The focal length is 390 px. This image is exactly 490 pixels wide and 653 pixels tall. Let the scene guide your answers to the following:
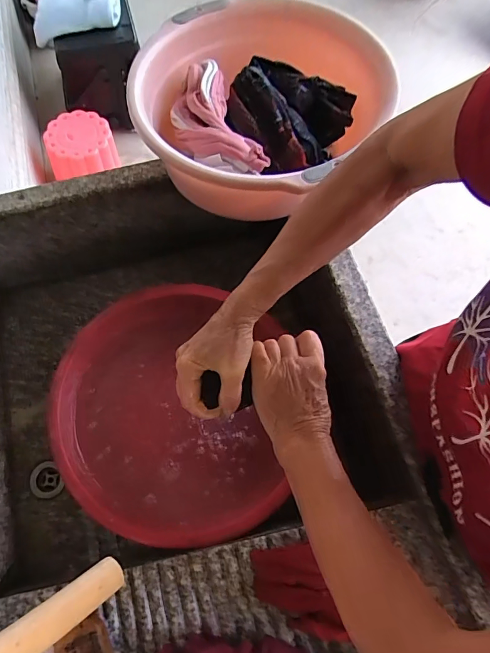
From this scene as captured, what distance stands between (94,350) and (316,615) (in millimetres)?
452

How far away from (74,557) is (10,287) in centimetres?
49.4

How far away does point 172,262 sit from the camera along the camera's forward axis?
780mm

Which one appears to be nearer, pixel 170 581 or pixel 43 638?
pixel 43 638

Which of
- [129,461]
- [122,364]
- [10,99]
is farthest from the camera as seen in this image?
[10,99]

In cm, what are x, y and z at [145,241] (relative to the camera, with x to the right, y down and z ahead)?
(-19.0, -15.4, 72.6)

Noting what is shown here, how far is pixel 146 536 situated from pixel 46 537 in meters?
0.22

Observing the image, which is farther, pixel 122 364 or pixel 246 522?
pixel 122 364

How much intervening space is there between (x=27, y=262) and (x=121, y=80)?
3.680ft

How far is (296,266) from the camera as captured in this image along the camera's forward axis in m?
0.37

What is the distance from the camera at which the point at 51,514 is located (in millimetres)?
563

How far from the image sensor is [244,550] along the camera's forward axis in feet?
1.46

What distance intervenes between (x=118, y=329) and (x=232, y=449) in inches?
10.19

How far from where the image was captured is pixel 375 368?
1.624ft

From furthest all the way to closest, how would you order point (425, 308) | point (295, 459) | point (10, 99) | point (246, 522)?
point (425, 308), point (10, 99), point (246, 522), point (295, 459)

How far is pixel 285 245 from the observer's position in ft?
1.21

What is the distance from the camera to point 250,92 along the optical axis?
542 millimetres

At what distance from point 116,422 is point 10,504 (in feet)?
0.76

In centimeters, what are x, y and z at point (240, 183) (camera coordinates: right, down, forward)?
(-0.9, -15.3, 44.8)

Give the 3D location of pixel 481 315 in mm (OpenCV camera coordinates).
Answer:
(164, -5, 308)

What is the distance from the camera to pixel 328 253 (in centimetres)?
38.1

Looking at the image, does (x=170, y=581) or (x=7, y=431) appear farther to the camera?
(x=7, y=431)

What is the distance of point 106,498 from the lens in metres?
0.50
